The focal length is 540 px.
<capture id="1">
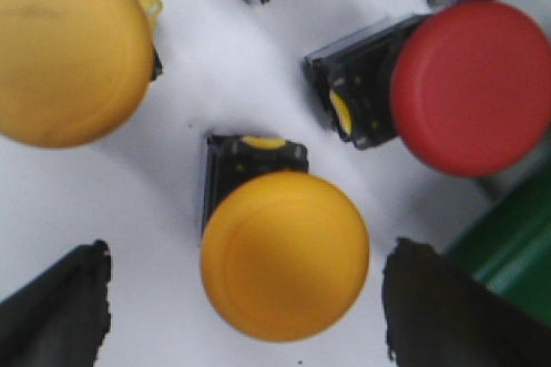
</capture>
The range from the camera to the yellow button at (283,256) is 12 centimeters.
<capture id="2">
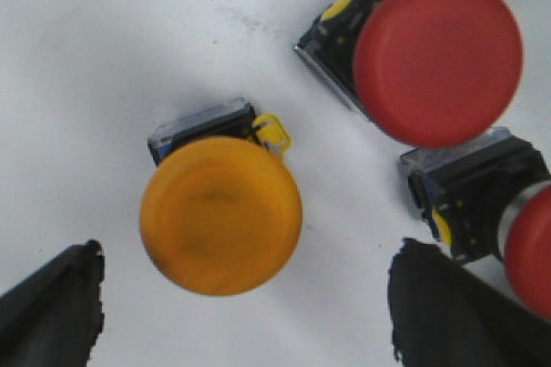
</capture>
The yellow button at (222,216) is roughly 4 centimeters across.
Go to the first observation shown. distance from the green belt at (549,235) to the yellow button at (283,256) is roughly 7 centimeters
